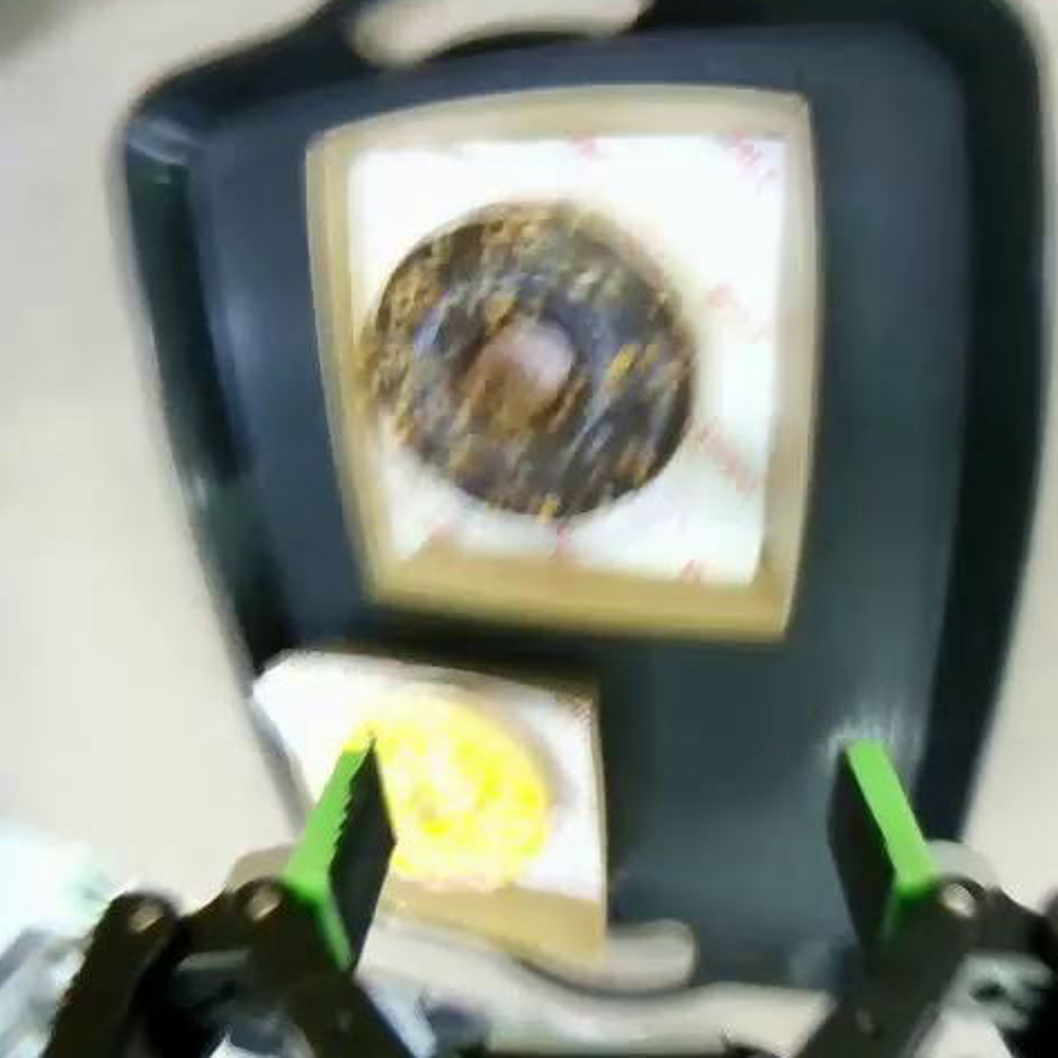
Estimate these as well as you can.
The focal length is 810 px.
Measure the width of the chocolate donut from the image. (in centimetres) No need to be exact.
Approximately 9 centimetres

